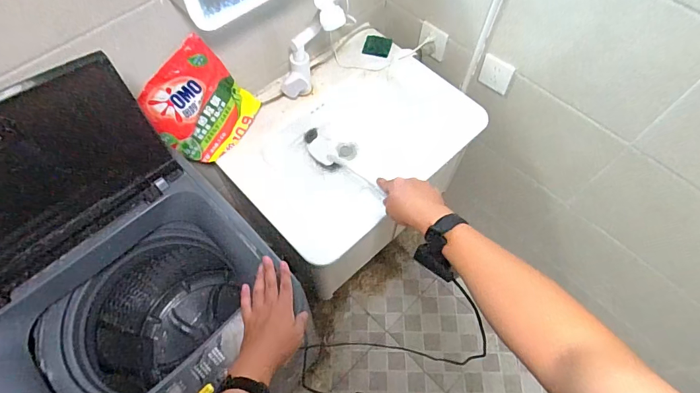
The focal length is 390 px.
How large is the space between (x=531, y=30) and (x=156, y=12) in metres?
0.818

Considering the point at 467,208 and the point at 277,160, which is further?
the point at 467,208

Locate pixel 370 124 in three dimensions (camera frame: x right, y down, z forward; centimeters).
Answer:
(5.6, -19.9, 109.9)

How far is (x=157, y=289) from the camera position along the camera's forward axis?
1169 millimetres

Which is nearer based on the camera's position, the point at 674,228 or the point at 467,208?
the point at 674,228

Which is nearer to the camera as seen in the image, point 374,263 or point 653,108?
point 653,108

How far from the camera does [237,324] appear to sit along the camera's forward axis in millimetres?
682

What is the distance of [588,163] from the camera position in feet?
3.557

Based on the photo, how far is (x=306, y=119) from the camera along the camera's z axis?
3.467 ft

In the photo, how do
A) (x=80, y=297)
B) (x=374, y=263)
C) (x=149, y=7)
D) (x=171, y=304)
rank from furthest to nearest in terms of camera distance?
(x=374, y=263) > (x=171, y=304) > (x=80, y=297) > (x=149, y=7)

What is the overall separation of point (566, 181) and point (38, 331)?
1.336 m

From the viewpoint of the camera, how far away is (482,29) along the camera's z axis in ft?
3.363

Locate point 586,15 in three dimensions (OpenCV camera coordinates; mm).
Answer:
(503, -387, 841)

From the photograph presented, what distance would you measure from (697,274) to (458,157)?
2.276 ft

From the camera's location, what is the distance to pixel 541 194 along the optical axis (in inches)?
50.24

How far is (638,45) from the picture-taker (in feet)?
2.661

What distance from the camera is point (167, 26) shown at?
74.3 cm

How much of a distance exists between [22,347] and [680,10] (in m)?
1.326

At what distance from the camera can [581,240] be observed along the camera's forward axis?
50.01 inches

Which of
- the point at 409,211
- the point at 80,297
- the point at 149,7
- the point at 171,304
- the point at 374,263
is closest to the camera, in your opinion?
the point at 409,211

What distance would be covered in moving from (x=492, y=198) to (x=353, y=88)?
2.154ft

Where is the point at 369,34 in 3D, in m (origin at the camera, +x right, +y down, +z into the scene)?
(0.059, -0.487, 1.186)

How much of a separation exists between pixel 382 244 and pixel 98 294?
732 millimetres
